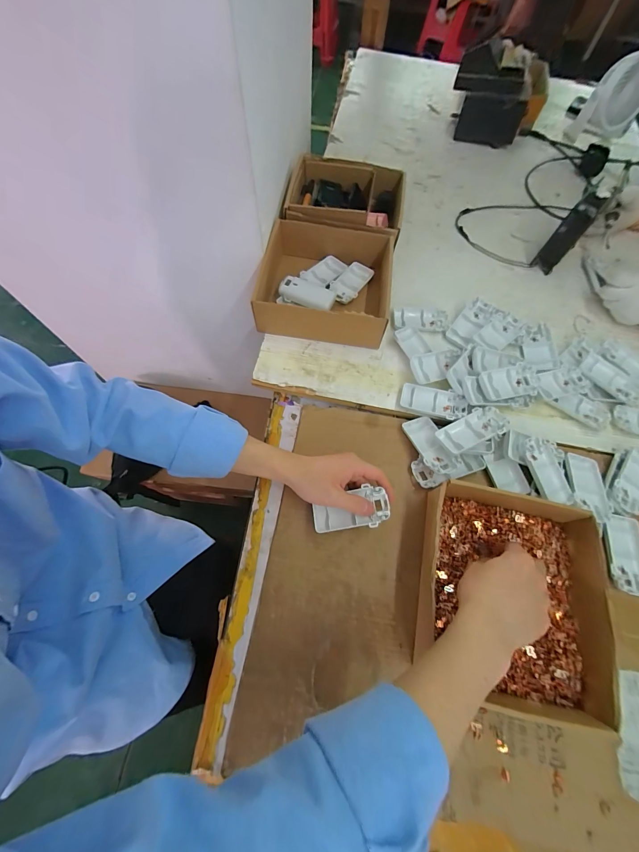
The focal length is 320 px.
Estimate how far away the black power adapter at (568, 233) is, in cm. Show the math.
Endpoints: (597, 196), (539, 269)
Physical span ≈ 17.4 cm
Span in pixels = √((597 - 539)² + (269 - 196)²) = 93 px
Distance from the camera = focal length × physical span / span in pixels = 320 × 17.4 / 93 = 59.9 cm
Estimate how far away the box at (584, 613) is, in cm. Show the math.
Endpoints: (515, 494), (515, 710)
Physical span ≈ 24.3 cm
Span in pixels = 710 - 494 = 216 px
Distance from the camera = focal length × physical span / span in pixels = 320 × 24.3 / 216 = 36.0 cm
